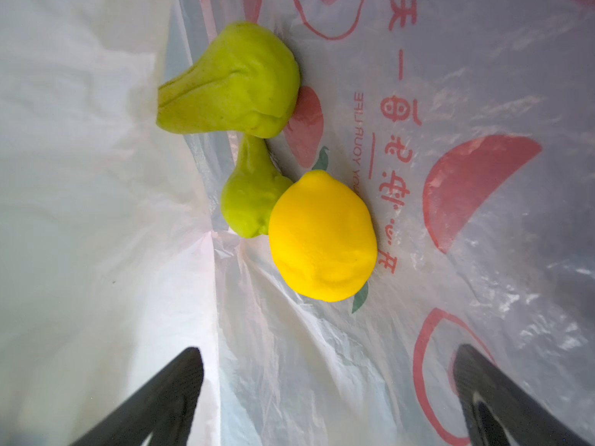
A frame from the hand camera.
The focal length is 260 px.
Between point <506, 165> and point <571, 433>, the greater distance from the camera belongs to point <506, 165>.
The distance between the lens and point <594, 42> is six centimetres.
The depth offset of point <364, 256> relative to point <128, 420> is nine centimetres.
The Euclidean distance from point <364, 256> to point <594, 42> measures twelve centimetres.
Of the pair point <523, 42> and point <425, 389>, the one farther out is point <425, 389>.
From point <571, 433> to point <425, 389> it is eleven centimetres.
